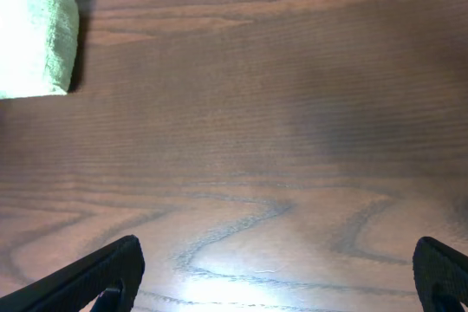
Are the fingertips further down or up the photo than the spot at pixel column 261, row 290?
up

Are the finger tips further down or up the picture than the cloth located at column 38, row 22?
down

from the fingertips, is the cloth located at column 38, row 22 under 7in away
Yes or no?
no

